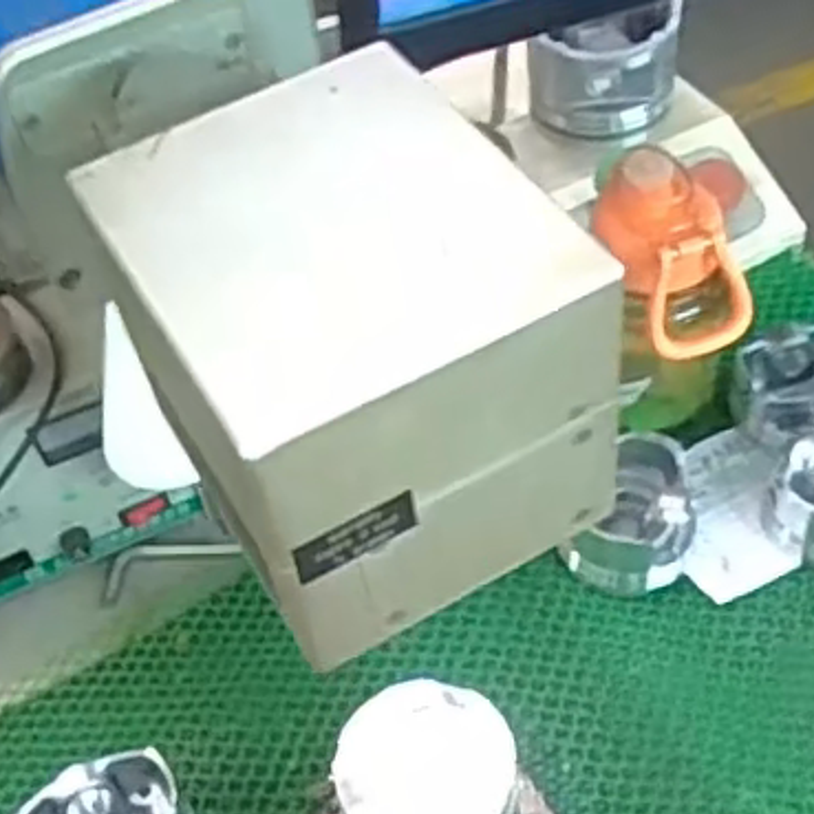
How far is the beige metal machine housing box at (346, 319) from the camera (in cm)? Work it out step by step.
Edge pixels: (258, 91), (510, 571)
Actual span ≈ 14.4 cm
Apparent span = √((510 − 258)² + (571 − 91)²) = 542 px
Focal length ≈ 1220 px
Depth = focal length × actual span / apparent span = 1220 × 14.4 / 542 = 32.4 cm
